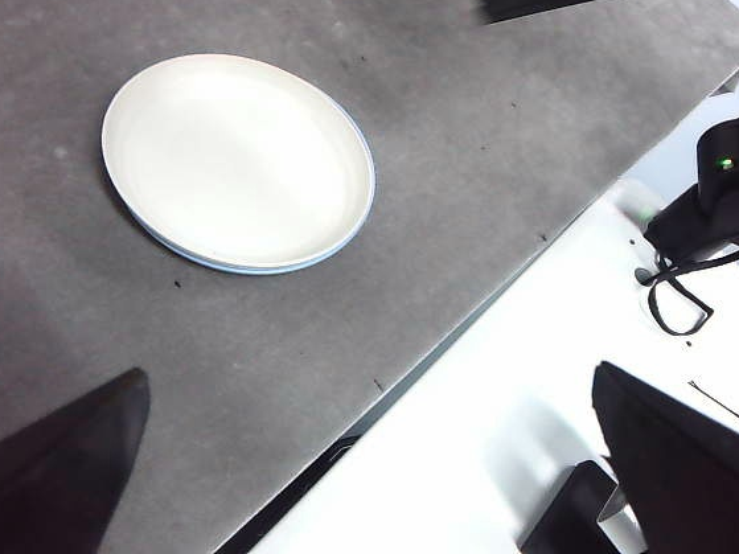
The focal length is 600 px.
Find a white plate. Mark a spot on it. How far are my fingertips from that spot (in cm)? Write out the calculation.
Where the fingertips would meet: pixel (378, 381), depth ≈ 12.3 cm
White plate: pixel (245, 169), depth ≈ 48.4 cm
Forward = object depth − fingertip depth = 48.4 − 12.3 = 36.1 cm
Right of the fingertips ≈ -10.4 cm
Down from the fingertips ≈ -8.4 cm
Straight-line distance = √(forward² + right² + down²) = √(36.1² + (-10.4)² + (-8.4)²) = 38.5 cm
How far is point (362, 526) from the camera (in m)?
0.381
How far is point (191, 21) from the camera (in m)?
0.551
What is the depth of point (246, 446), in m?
0.382
